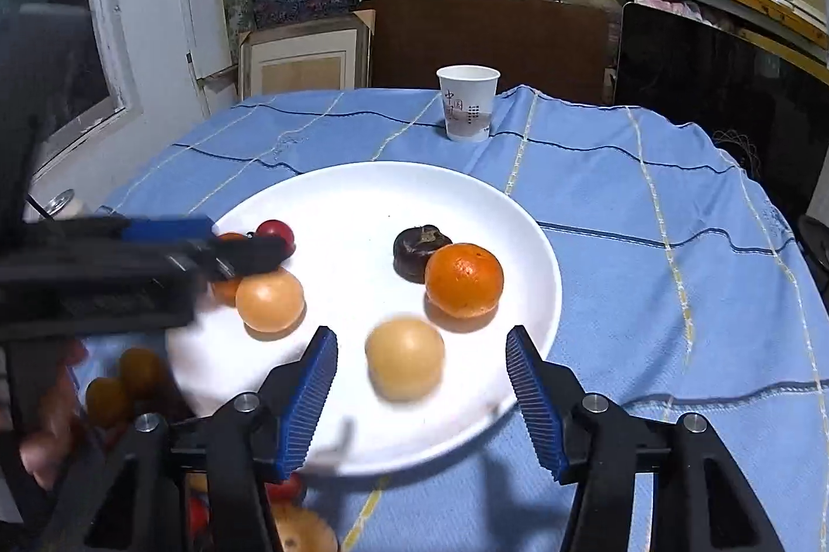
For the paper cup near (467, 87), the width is 5.7 centimeters.
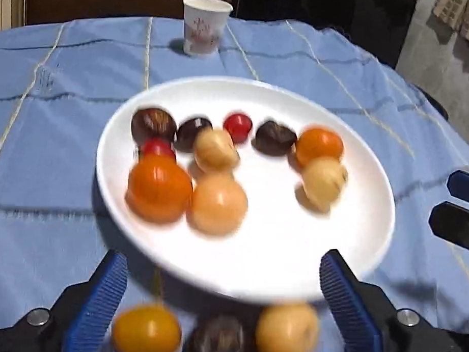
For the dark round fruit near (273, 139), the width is 3.8 centimeters.
